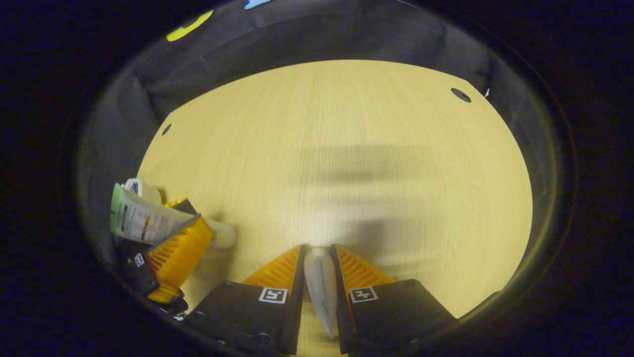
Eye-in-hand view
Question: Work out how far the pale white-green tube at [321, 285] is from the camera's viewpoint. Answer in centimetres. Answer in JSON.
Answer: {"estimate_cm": 8.5}

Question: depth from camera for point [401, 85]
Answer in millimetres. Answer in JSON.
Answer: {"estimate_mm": 203}

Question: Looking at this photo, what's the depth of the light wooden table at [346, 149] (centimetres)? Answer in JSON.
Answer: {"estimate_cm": 17.2}

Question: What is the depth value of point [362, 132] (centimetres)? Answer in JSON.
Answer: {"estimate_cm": 17.7}

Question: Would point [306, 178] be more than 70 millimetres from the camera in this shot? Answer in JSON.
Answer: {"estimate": true}

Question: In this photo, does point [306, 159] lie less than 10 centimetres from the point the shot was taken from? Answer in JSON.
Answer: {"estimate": false}

